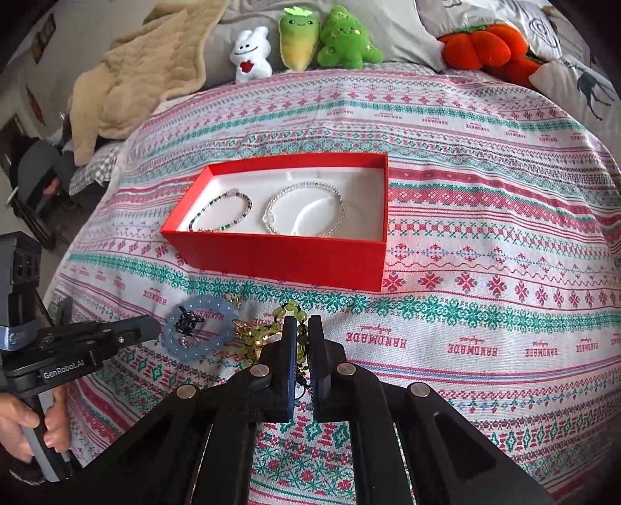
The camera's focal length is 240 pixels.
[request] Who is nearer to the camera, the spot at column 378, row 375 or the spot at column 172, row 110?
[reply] When the spot at column 378, row 375 and the spot at column 172, row 110 are compared by distance to the camera, the closer is the spot at column 378, row 375.
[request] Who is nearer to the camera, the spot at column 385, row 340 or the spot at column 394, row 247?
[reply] When the spot at column 385, row 340 and the spot at column 394, row 247 are compared by distance to the camera, the closer is the spot at column 385, row 340.
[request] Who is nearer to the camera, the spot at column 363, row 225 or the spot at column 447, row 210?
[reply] When the spot at column 363, row 225 and the spot at column 447, row 210 are compared by distance to the camera, the closer is the spot at column 363, row 225.
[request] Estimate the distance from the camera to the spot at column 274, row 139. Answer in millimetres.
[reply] The spot at column 274, row 139 appears at a camera distance of 285 mm.
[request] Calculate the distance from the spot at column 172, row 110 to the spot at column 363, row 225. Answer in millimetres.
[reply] The straight-line distance between the spot at column 172, row 110 and the spot at column 363, row 225 is 609 mm.
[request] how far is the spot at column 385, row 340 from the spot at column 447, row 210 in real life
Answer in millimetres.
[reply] The straight-line distance between the spot at column 447, row 210 and the spot at column 385, row 340 is 138 mm.
